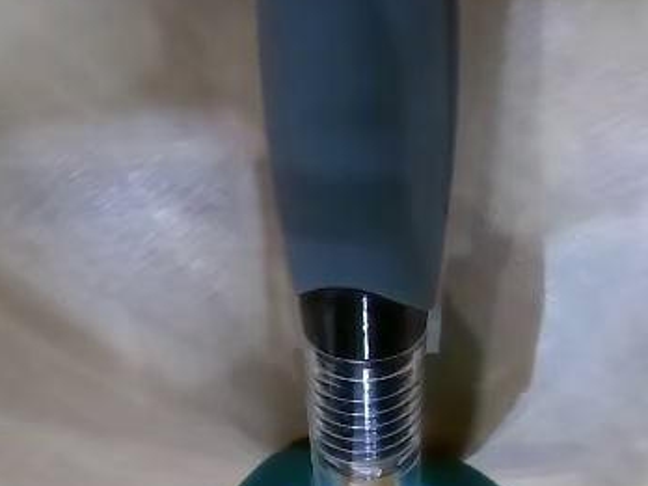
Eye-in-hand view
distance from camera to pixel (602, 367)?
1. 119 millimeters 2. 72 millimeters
1.
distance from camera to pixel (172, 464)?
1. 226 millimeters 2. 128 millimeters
2.
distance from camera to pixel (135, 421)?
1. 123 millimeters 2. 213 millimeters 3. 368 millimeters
1.
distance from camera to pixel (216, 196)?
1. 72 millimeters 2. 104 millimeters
2.
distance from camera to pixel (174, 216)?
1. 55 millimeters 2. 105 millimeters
2.
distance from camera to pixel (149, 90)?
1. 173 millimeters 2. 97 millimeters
2.
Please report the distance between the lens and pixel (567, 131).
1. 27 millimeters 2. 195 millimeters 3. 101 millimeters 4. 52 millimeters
3.
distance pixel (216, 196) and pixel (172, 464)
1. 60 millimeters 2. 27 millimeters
1.
